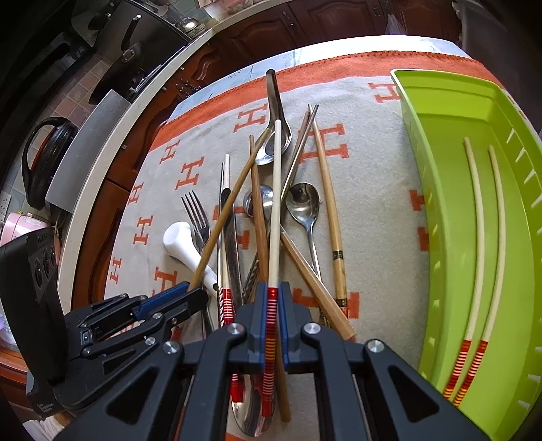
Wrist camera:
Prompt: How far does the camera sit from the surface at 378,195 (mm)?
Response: 133 mm, roughly.

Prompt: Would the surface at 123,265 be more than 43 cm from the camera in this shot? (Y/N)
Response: N

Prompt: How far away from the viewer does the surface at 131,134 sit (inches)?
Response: Roughly 15.8 in from the viewpoint.

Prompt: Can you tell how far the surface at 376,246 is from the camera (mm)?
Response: 123 mm.

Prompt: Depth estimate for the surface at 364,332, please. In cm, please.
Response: Maybe 10.9 cm.

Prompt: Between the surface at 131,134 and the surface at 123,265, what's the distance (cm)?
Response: Approximately 35.5 cm.

